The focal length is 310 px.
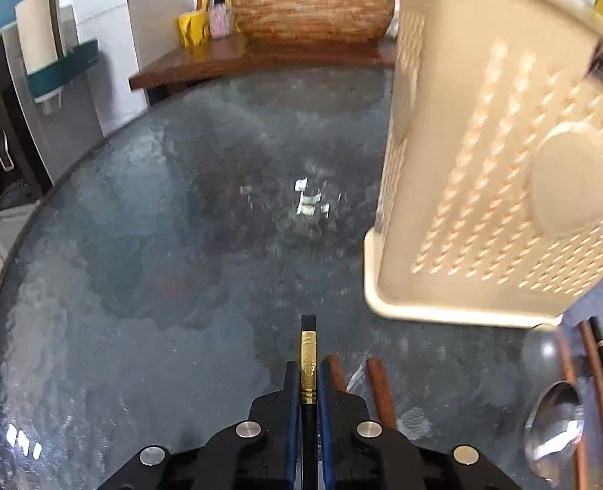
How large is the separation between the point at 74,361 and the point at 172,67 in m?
0.629

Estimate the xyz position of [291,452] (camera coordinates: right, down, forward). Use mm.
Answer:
(-3, 53, 67)

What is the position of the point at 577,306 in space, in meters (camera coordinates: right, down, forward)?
(0.198, 0.035, 0.155)

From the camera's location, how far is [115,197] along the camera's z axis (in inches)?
9.05

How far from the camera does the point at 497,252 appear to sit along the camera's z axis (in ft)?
0.366

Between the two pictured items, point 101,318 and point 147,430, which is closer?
point 147,430

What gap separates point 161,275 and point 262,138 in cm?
16.8

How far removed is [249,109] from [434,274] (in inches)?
11.55

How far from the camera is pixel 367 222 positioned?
0.666 ft

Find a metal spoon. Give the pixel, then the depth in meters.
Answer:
(555, 425), 0.088 meters

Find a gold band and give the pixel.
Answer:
(308,354)

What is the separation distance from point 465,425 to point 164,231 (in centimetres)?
21.3

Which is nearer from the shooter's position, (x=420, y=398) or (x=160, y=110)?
(x=420, y=398)

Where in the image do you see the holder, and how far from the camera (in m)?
(524, 176), 0.081 m

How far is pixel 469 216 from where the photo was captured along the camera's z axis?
10.0 cm

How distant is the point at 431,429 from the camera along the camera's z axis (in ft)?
0.372

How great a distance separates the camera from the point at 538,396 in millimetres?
117

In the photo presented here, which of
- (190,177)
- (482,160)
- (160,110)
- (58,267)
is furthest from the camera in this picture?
(160,110)

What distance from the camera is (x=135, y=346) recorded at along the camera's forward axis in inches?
5.58

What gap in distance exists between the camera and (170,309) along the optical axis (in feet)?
0.517
